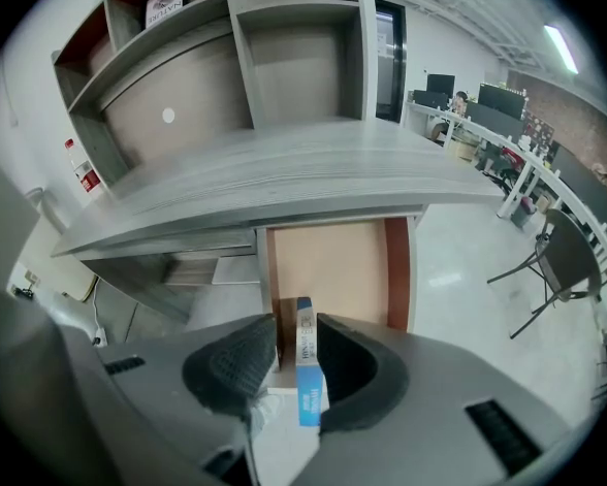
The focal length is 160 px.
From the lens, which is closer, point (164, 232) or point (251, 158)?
point (164, 232)

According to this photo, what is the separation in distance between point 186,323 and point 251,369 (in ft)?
2.848

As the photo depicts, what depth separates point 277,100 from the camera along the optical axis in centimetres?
34.6

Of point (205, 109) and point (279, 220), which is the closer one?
point (279, 220)

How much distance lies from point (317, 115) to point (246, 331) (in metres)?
0.532

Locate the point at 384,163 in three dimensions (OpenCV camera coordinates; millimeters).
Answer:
(78, -75, 130)

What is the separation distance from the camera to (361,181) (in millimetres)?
109

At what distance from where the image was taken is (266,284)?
0.605ft

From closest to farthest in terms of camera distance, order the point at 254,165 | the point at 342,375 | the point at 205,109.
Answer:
the point at 342,375 → the point at 254,165 → the point at 205,109

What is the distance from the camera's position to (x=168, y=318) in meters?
0.565

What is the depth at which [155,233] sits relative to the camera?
0.353 ft

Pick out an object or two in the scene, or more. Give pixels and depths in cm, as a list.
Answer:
- open drawer (328, 268): 22.7 cm
- grey wooden counter (277, 173): 12.8 cm

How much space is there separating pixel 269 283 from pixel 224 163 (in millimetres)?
160

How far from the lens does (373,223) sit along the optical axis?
226 mm

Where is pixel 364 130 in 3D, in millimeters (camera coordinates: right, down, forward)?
(108, -195, 226)

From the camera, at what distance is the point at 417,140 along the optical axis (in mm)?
194

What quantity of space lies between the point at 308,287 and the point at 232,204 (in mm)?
165

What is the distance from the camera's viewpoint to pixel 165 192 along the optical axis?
0.457 feet
